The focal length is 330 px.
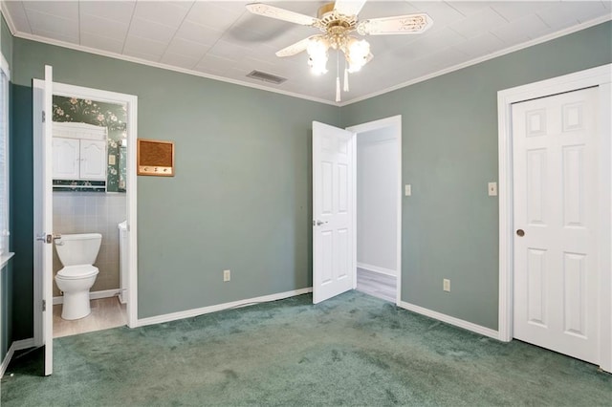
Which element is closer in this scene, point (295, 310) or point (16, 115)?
point (16, 115)

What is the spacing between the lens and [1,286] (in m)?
2.18

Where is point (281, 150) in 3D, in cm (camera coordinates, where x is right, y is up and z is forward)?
(-28, 62, 390)

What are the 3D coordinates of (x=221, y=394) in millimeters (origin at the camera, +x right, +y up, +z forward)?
(-512, -1155, 2023)

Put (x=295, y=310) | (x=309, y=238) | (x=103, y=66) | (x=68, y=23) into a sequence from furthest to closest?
(x=309, y=238) > (x=295, y=310) > (x=103, y=66) > (x=68, y=23)

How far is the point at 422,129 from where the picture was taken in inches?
135

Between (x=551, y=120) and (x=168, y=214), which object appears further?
(x=168, y=214)

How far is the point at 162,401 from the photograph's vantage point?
195 centimetres

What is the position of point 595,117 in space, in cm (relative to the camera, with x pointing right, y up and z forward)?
(204, 60, 236)

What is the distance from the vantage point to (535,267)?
2.69m

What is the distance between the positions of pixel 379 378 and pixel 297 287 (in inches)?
76.0

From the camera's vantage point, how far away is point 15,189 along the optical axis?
2541 mm

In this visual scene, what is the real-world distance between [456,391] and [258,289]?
7.29ft

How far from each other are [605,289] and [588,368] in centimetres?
56

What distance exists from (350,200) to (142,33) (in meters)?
2.76

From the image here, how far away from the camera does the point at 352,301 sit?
380cm

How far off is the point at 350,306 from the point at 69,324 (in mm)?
2761

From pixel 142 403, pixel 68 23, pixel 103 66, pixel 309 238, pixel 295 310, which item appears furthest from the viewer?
pixel 309 238

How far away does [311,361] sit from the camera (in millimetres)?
2420

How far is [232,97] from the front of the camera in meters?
3.55

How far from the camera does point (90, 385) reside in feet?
6.91

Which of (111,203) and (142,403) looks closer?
(142,403)

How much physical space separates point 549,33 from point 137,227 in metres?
3.69
